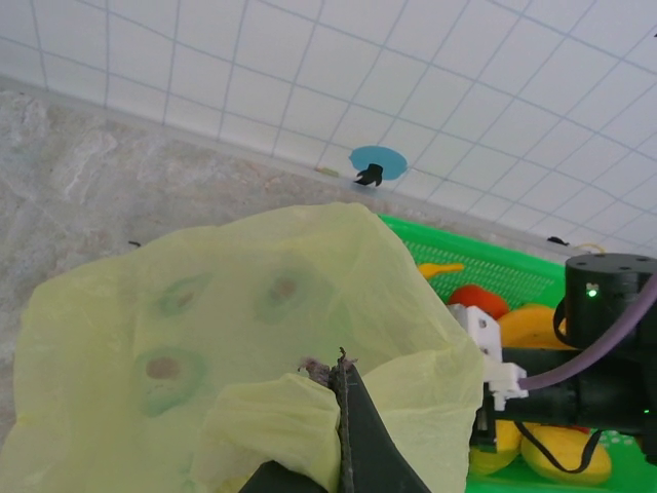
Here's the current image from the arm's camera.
Camera-to-green basket near [462, 276] range in cm?
50.5 cm
Which one is more distant from the lens: the plastic bag near [205, 308] or the point at [551, 388]?
the plastic bag near [205, 308]
Are the camera and the point at [35, 111] more than 80 cm apart?
no
Work out how far the point at [300, 31] is from the camera's viewpoint. I need it in cm.
45.3 cm
